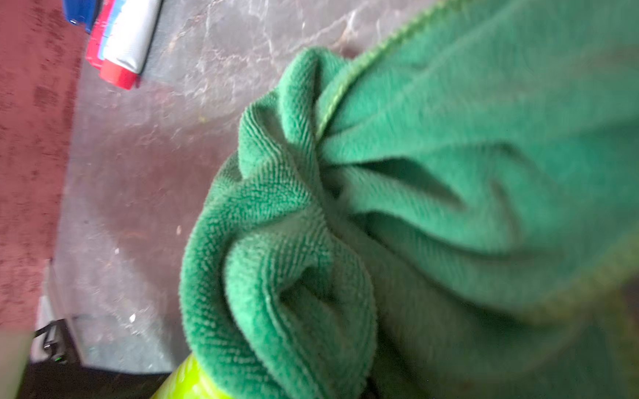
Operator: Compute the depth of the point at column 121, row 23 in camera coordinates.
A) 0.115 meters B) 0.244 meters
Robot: B
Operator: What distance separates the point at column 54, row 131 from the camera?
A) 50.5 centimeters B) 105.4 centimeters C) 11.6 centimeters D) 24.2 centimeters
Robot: A
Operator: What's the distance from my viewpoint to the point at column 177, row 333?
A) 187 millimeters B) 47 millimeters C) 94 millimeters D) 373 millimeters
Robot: A
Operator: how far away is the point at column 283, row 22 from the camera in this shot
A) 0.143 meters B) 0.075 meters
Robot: A
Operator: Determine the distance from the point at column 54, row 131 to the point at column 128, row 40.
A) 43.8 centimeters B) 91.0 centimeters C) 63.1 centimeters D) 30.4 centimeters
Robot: A
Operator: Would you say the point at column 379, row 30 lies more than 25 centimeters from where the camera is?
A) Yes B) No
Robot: B
